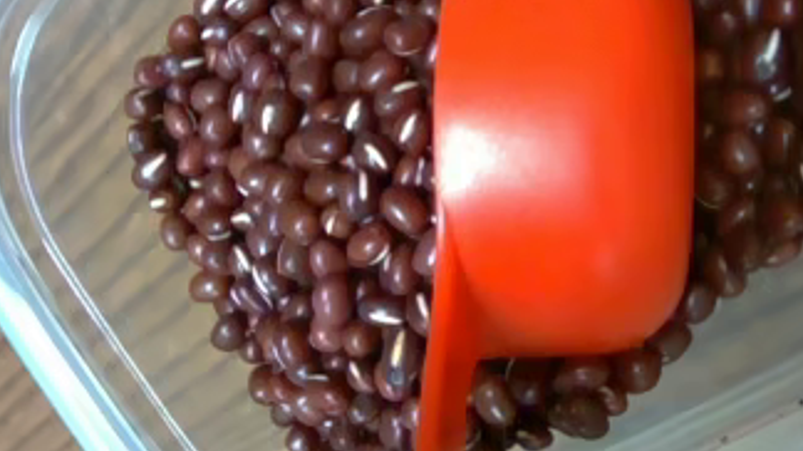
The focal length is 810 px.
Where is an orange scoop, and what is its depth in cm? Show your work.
Location: (561, 75)
Edges: (437, 260), (685, 273)
Apparent size = sqrt((685 - 437)**2 + (273 - 260)**2) = 248 px
Physical size ~ 2.9 cm
Depth = focal length * physical size / apparent size = 810 * 2.9 / 248 = 9.5 cm
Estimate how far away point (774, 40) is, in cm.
10.2
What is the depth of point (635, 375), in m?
0.110
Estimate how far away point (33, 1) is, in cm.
11.4
